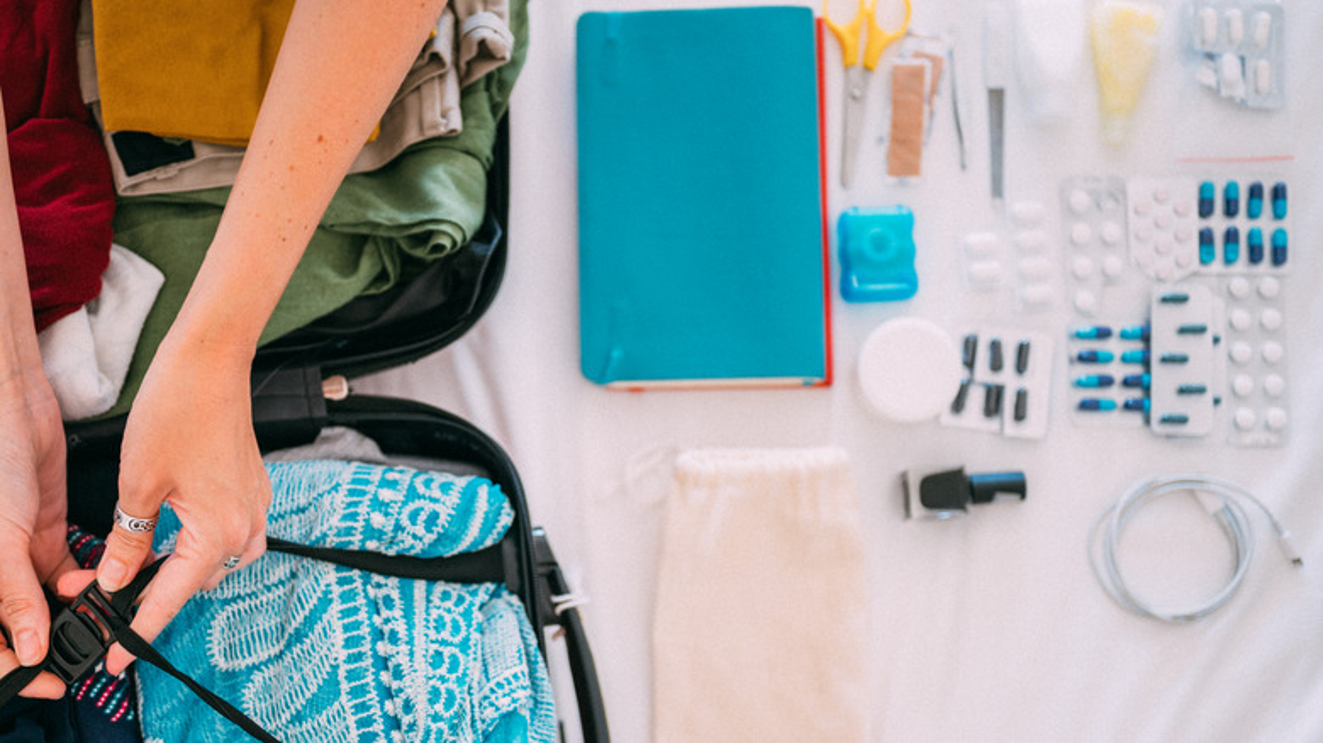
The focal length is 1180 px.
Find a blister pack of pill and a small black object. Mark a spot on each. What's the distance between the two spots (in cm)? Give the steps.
Blister pack of pill: pixel (1256, 360), depth ≈ 67.4 cm
Small black object: pixel (957, 491), depth ≈ 64.9 cm
Difference in the image plane ≈ 19.1 cm
Depth difference = 67.4 - 64.9 = 2.5 cm
Total distance = √(difference in the image plane² + depth difference²) = √(19.1² + 2.5²) = 19.3 cm
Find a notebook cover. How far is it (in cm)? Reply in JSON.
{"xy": [703, 201], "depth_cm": 64.5}
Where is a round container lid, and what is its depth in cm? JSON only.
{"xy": [909, 370], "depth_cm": 64.8}
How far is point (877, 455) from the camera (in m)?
0.67
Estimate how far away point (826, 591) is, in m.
0.65
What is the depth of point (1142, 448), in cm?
67.1
